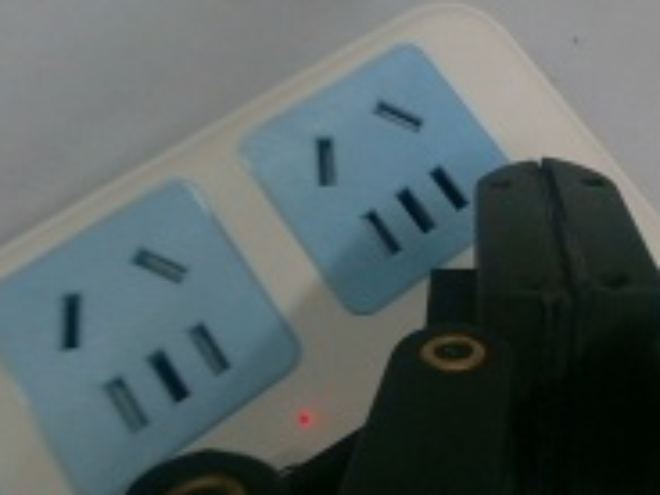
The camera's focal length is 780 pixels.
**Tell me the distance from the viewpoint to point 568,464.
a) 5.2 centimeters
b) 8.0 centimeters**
b

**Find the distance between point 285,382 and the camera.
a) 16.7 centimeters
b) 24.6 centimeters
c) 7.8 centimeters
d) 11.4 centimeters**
d

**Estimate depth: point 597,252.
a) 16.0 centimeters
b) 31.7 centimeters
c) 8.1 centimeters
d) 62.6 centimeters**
c

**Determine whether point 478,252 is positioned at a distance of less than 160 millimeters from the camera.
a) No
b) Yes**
b

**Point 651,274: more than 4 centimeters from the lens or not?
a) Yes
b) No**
a

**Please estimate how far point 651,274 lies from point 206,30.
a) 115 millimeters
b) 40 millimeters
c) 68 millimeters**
a

